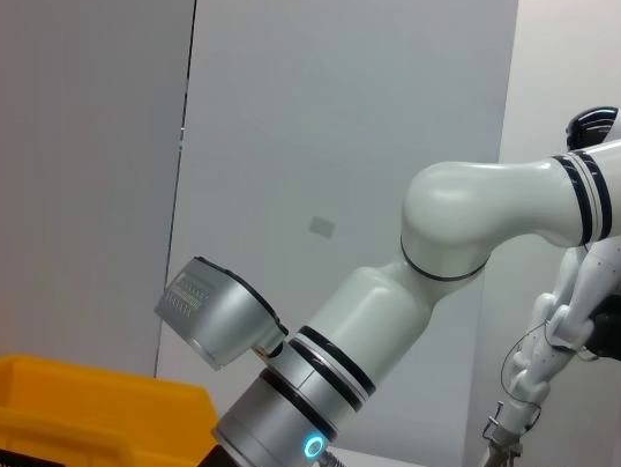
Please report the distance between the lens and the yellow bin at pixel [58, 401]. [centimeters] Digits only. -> 61.1
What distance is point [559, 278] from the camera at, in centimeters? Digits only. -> 224.6
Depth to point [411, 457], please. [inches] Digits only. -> 34.3
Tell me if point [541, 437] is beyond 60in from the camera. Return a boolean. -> True
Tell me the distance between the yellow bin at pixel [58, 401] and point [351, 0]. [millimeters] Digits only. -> 581
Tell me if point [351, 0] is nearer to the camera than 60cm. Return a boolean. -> False
